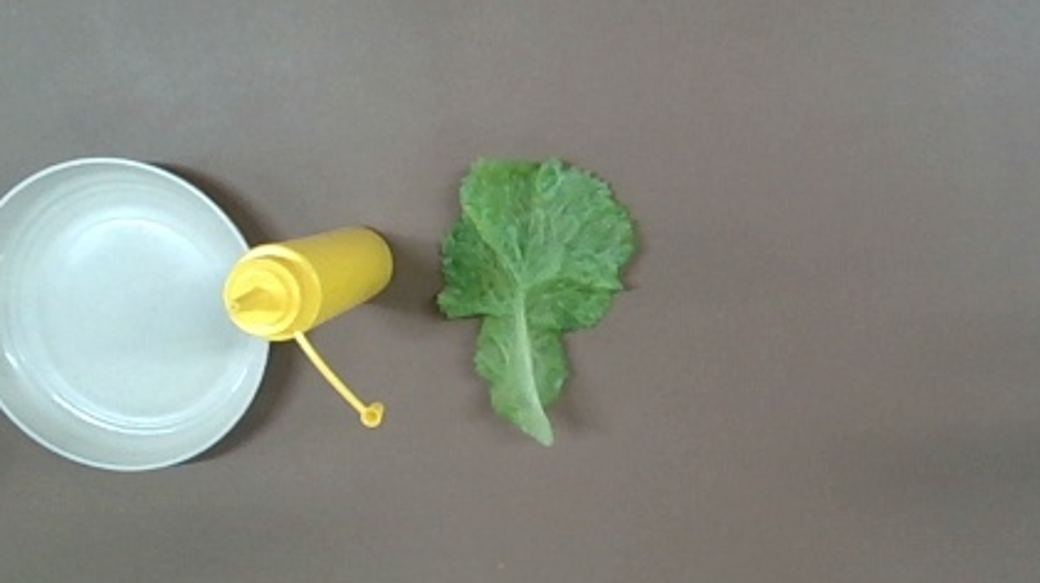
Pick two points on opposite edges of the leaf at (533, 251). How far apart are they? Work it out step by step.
Actual size: about 13.8 cm
Edge pixels: (480, 372), (572, 167)
Apparent size = sqrt((572 - 480)^2 + (372 - 167)^2) = 225 px
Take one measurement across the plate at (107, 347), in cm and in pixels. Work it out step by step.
Actual size: about 19.7 cm
Edge pixels: (77, 162), (145, 469)
Apparent size = sqrt((145 - 77)^2 + (469 - 162)^2) = 314 px
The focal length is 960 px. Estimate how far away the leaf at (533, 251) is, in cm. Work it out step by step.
Depth = focal length * actual size / apparent size = 960 * 13.8 / 225 = 58.9 cm
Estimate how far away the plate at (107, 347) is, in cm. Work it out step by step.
Depth = focal length * actual size / apparent size = 960 * 19.7 / 314 = 60.2 cm
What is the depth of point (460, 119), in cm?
58.8
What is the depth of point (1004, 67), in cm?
56.6
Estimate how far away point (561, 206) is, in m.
0.580
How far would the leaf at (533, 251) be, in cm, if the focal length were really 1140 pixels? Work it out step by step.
Depth = focal length * actual size / apparent size = 1140 * 13.8 / 225 = 69.9 cm
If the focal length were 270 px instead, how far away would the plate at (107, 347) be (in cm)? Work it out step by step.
Depth = focal length * actual size / apparent size = 270 * 19.7 / 314 = 16.9 cm
